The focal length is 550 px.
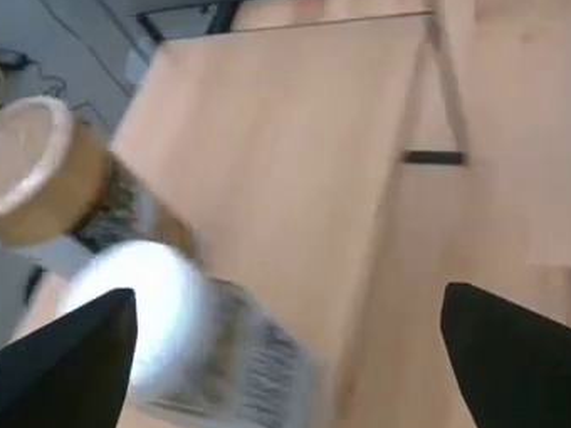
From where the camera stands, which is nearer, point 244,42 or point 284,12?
point 244,42

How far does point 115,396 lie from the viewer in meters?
0.088

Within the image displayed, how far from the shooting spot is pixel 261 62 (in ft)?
1.132

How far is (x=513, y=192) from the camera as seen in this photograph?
0.400 metres

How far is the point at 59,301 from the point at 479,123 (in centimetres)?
33.6

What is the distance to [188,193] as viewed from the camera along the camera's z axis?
311mm

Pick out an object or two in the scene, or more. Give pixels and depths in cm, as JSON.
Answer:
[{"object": "tan cylinder", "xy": [26, 163], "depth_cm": 19.7}, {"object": "white-lidded jar", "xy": [193, 336], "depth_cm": 14.5}]

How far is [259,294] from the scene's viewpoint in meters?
0.261

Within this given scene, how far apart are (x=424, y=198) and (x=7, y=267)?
184.5 centimetres

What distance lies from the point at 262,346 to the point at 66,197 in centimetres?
9.1

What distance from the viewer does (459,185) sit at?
1.374 feet

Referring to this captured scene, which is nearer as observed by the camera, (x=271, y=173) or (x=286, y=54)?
(x=271, y=173)

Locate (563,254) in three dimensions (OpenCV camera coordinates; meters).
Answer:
(0.180, 0.026, 0.366)

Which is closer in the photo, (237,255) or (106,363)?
(106,363)

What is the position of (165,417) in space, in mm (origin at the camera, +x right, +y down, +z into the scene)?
(-37, 63, 166)

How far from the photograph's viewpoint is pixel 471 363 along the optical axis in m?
0.098

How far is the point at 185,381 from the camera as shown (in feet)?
0.485

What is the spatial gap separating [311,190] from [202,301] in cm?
13.9
